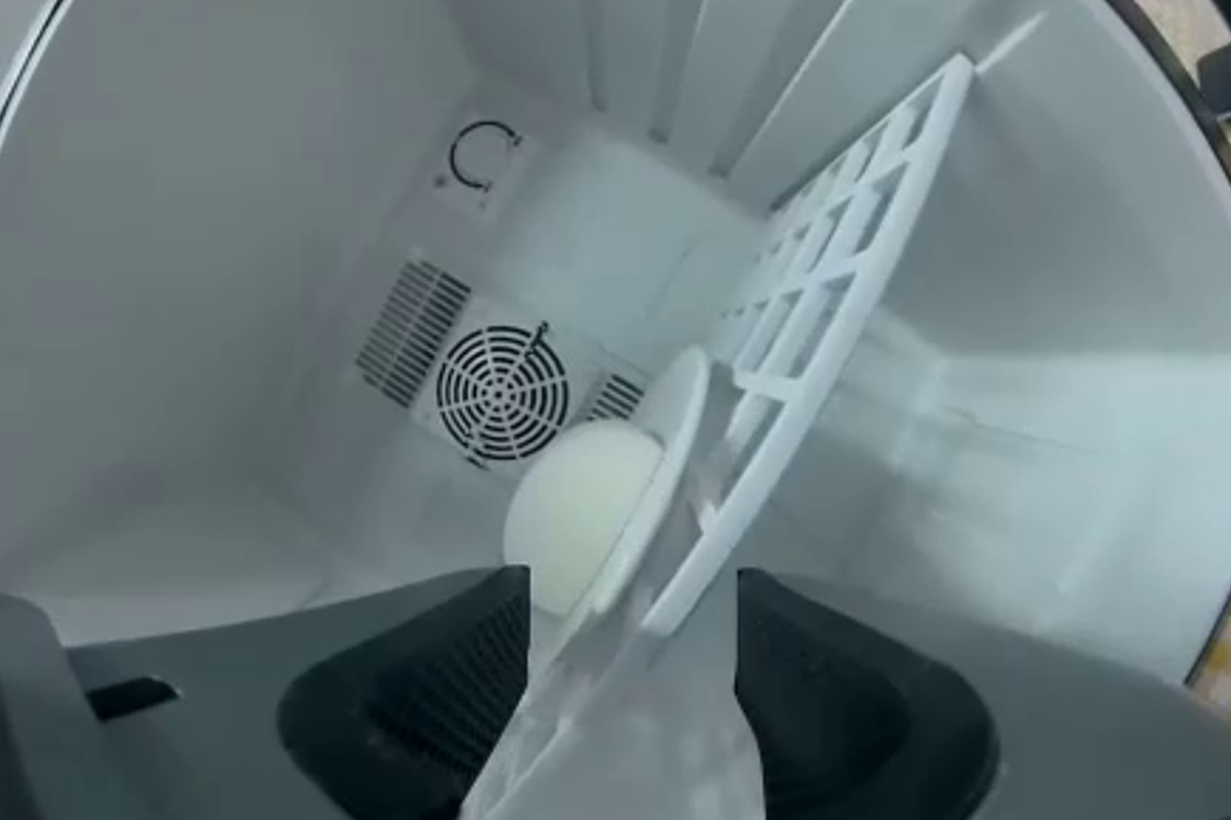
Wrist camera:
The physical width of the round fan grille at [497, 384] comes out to 8.3 cm.
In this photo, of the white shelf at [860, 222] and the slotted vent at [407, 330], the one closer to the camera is the white shelf.
